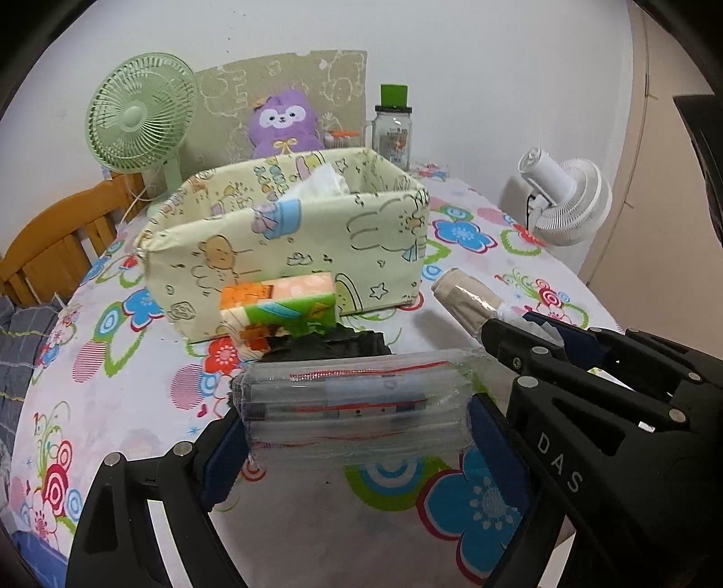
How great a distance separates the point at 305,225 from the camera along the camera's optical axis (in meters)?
0.15

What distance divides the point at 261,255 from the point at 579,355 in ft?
0.60

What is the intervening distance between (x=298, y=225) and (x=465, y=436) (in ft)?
0.45

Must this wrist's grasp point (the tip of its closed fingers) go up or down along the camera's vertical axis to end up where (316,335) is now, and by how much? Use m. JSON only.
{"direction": "up", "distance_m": 0.023}

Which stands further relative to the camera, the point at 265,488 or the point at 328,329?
the point at 328,329

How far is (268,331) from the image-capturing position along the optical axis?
0.17 meters

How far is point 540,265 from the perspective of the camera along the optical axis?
28.1 centimetres

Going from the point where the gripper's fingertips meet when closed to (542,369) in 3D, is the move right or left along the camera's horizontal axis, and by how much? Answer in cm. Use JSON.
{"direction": "right", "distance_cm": 6.2}

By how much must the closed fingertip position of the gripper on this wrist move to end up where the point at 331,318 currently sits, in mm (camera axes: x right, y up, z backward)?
(-20, 33, -44)

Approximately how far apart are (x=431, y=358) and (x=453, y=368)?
0.01 meters

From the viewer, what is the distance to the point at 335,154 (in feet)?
0.83

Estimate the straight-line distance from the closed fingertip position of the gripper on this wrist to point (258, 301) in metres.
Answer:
0.08

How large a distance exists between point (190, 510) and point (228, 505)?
0.10 m

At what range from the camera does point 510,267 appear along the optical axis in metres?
0.27

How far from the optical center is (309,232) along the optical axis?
0.15m

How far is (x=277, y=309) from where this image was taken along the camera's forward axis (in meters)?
0.16

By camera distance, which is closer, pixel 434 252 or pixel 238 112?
pixel 434 252

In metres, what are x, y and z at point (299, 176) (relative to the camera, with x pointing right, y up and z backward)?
(-0.067, 0.145, -0.258)

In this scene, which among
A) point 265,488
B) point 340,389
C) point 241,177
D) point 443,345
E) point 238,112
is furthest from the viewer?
point 238,112

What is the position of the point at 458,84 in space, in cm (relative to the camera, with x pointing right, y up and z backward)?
(23.6, 57.6, -48.4)

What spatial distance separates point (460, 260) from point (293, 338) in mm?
195

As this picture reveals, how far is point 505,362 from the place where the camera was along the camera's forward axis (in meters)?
0.11

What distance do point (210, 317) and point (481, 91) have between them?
2.576 feet

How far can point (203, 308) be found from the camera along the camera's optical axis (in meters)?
0.17

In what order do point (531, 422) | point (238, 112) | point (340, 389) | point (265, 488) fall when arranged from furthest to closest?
point (238, 112)
point (265, 488)
point (340, 389)
point (531, 422)

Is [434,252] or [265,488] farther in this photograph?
[434,252]

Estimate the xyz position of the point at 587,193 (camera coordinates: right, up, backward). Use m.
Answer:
(0.567, 0.312, -0.484)
